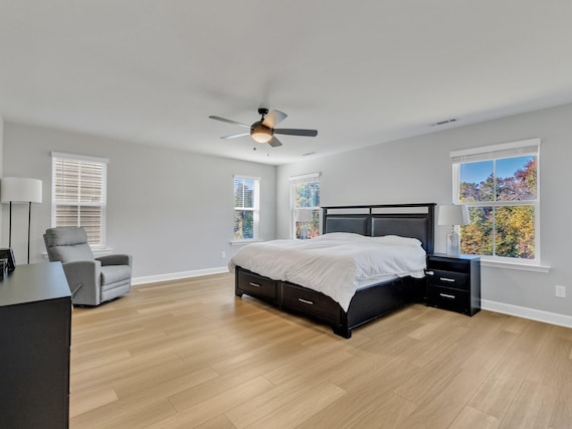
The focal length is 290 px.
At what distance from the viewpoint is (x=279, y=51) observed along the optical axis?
2.25 meters

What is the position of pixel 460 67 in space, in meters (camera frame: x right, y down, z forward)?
(1.50, -1.27, 2.56)

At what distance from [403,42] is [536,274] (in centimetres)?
324

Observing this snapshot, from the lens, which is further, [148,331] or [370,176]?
[370,176]

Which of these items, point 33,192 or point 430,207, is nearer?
point 33,192

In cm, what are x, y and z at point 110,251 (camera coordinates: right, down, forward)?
(-292, 61, 462)

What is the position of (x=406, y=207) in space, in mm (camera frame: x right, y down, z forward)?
(1916, -113, 4698)

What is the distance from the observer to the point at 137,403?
1811mm

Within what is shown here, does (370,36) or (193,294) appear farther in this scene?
(193,294)

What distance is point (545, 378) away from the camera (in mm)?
2257

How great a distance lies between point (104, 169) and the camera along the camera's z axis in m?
4.62

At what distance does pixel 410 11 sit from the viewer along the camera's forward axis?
6.07 feet

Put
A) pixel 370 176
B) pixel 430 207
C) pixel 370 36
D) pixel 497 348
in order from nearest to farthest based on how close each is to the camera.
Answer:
1. pixel 370 36
2. pixel 497 348
3. pixel 430 207
4. pixel 370 176

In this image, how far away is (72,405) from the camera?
1763 mm

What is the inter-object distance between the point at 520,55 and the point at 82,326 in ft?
15.8

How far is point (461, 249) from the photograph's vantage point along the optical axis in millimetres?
4287

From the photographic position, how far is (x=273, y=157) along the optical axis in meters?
6.11

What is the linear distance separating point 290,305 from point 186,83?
2698 mm

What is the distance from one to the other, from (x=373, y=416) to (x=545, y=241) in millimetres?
3225

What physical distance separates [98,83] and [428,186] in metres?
4.47

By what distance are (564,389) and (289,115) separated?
3.49 metres

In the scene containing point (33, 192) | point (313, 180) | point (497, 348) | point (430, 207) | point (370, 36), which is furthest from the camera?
point (313, 180)

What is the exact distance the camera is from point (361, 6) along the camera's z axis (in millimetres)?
1790
